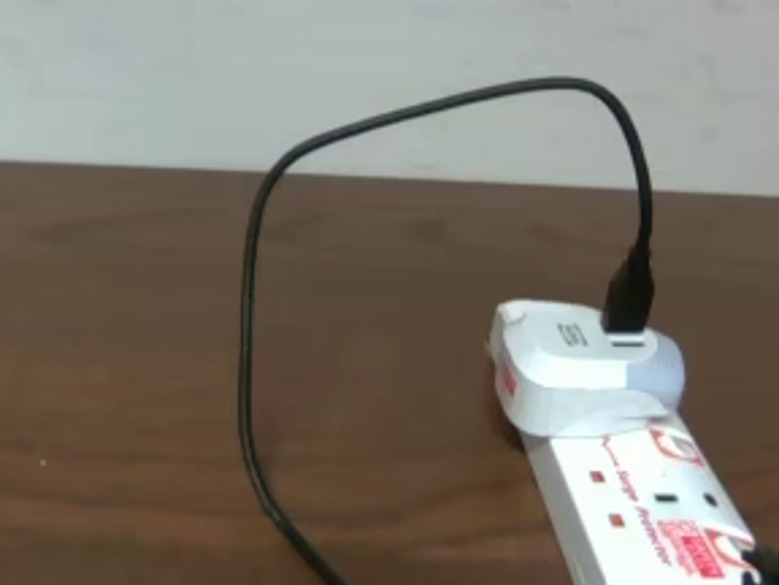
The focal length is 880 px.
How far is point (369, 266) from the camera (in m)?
0.507
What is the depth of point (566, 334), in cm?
35.1
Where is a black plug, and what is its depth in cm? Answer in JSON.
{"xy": [631, 283], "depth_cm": 34.9}
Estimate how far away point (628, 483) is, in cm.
32.6
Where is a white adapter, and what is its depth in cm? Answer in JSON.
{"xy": [591, 383], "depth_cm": 33.5}
